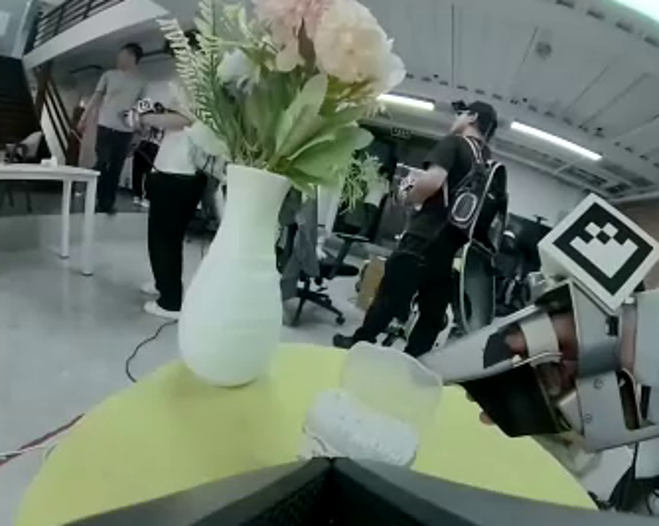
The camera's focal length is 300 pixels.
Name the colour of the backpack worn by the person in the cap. Black
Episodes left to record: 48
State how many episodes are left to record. There are 48 episodes left to record.
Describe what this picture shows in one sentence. A white vase of flowers and a translucent container with white contents sit on a round yellow-green table, with a gripper-like device at the right and several people standing in a large indoor workspace behind.
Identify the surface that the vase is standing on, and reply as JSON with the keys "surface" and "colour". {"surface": "round table", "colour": "yellow-green"}
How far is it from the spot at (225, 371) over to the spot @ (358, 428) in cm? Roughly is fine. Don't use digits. fifteen centimetres
